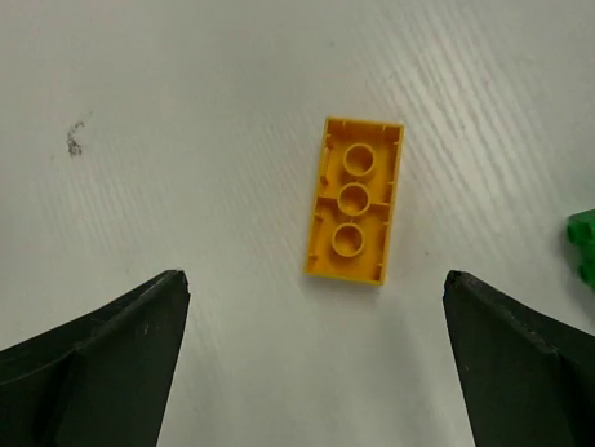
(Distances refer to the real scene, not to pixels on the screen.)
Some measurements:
- distance point (501, 154) to point (71, 102): 19.8 centimetres.
- measured depth of point (58, 275): 23.6 centimetres.
- measured distance point (434, 442) to point (243, 376): 8.3 centimetres.
- depth reading for point (243, 376): 22.0 centimetres.
- measured depth of point (71, 102): 24.3 centimetres.
- point (569, 150) distance from point (58, 275): 23.2 centimetres.
